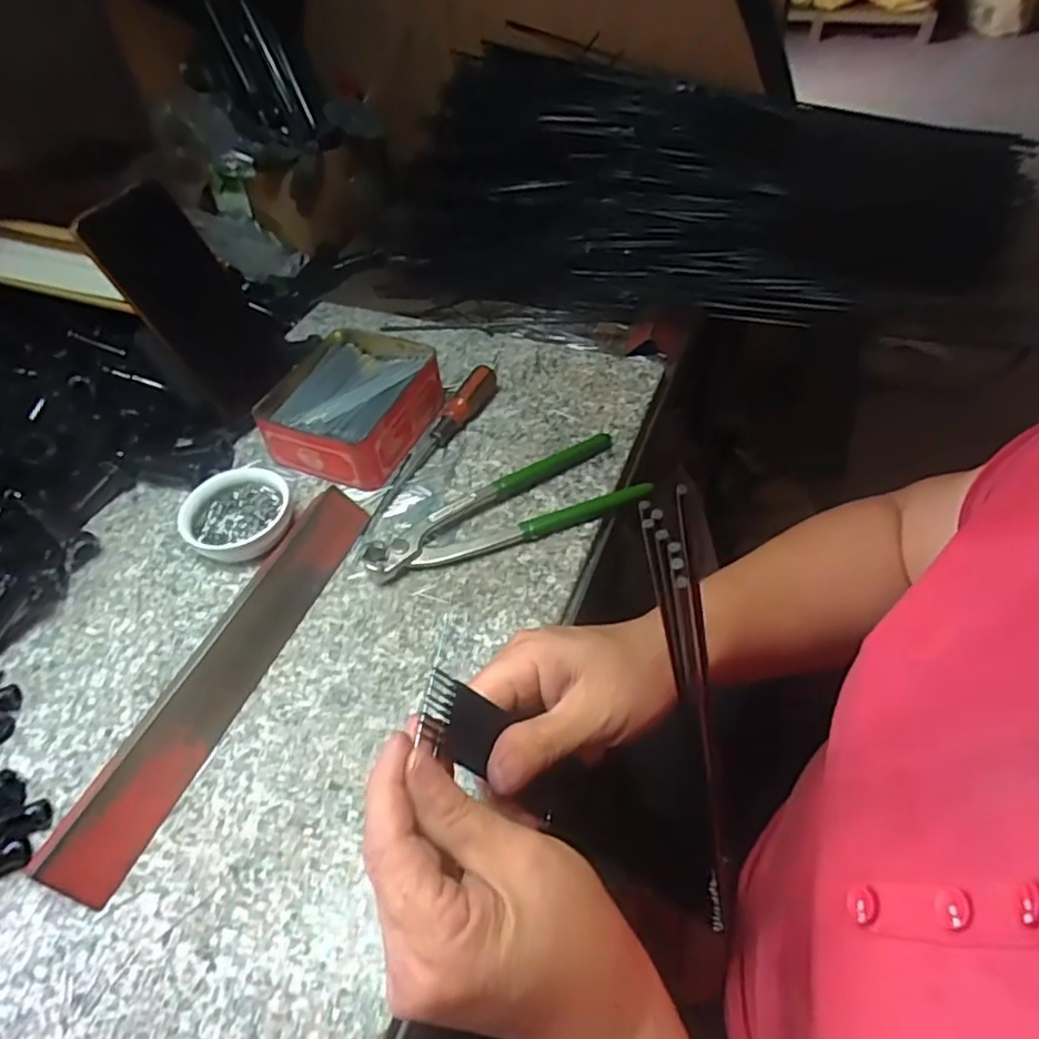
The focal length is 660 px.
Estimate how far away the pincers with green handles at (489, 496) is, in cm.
45.8
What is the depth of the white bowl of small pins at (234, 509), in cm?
45.3
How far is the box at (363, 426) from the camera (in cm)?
51.4
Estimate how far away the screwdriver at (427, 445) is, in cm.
49.7
